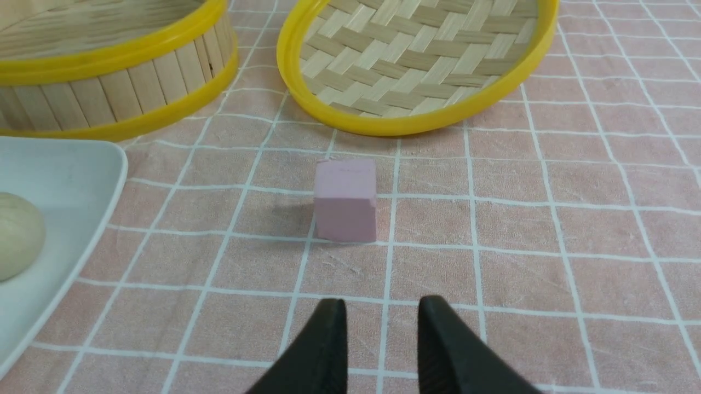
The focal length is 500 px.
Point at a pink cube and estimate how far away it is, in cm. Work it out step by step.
Position in the image: (346, 178)
Edge pixels: (345, 160), (345, 242)
Size in the image = 242 − 160 = 82 px
Actual size ≈ 4.8 cm
Distance from the camera = focal length × actual size ÷ size in the image = 500 × 4.8 ÷ 82 = 29.3 cm
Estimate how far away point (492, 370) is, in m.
0.082
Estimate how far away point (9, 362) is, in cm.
21.6
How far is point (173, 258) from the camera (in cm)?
28.6
